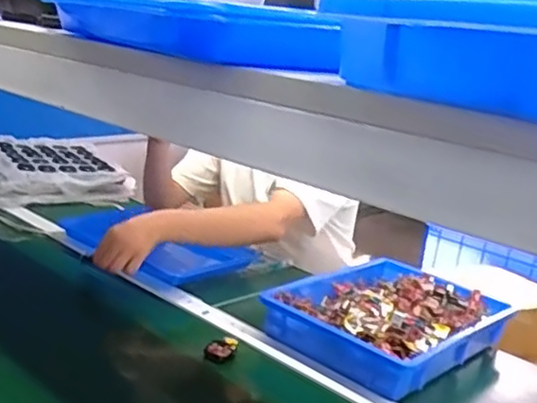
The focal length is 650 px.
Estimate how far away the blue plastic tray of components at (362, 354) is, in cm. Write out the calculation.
Edge pixels: (270, 290), (465, 364)
Physical size ≈ 32.0 cm
Size in the image = sqrt((465 - 270)^2 + (364 - 290)^2) = 209 px
Distance from the camera = focal length * physical size / size in the image = 650 * 32.0 / 209 = 99.5 cm
